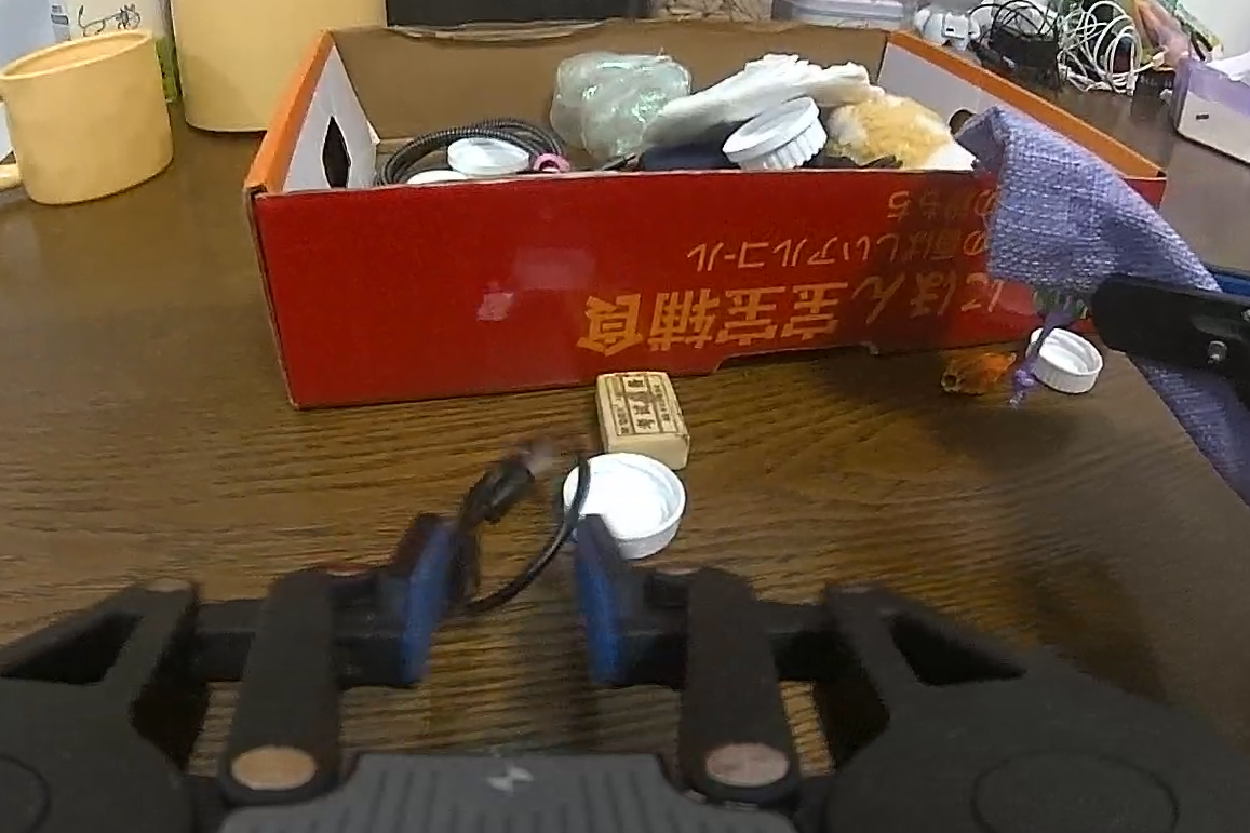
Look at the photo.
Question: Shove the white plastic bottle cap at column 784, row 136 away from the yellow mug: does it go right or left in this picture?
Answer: Right

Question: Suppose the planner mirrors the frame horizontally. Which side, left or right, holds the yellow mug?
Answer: Right

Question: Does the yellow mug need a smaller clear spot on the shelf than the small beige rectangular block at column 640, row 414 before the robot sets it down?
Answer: No

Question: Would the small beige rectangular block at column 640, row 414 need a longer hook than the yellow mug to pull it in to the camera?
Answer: No

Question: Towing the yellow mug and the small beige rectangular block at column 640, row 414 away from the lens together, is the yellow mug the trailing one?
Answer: No

